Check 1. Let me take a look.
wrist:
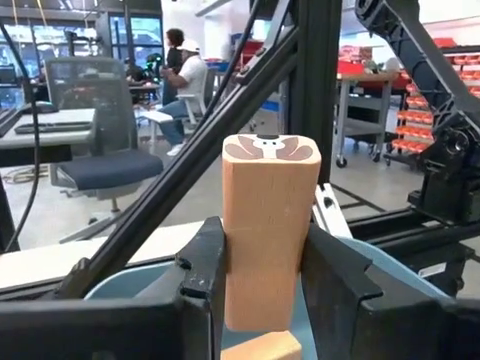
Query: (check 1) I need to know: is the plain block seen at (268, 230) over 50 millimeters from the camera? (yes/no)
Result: yes
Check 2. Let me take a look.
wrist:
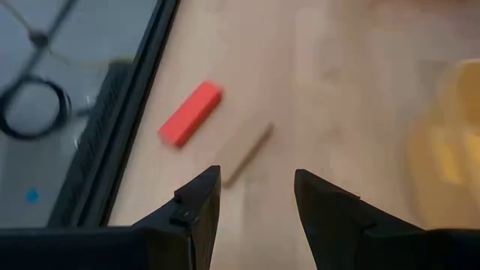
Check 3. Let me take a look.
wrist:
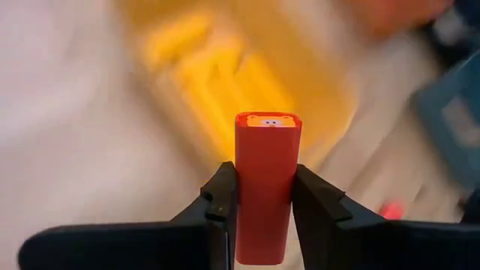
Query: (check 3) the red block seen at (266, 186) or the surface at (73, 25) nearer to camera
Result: the red block seen at (266, 186)
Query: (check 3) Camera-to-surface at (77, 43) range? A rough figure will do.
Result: about 205 millimeters
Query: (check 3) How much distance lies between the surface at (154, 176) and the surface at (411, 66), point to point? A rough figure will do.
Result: about 467 millimeters
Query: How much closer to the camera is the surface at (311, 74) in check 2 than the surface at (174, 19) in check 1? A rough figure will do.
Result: 4367 millimeters
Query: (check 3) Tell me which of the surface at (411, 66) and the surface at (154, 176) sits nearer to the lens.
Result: the surface at (154, 176)
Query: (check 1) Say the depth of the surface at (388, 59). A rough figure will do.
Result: about 3473 millimeters
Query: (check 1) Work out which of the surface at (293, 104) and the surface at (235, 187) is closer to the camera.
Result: the surface at (235, 187)
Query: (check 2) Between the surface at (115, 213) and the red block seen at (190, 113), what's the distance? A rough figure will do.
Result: about 109 millimeters
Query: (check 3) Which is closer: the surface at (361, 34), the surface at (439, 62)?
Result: the surface at (361, 34)
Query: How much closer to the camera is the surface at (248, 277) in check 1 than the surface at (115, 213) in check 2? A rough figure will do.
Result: 104 millimeters
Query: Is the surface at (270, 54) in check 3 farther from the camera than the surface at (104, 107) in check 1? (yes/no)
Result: no
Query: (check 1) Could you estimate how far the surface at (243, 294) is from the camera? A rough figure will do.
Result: about 106 millimeters
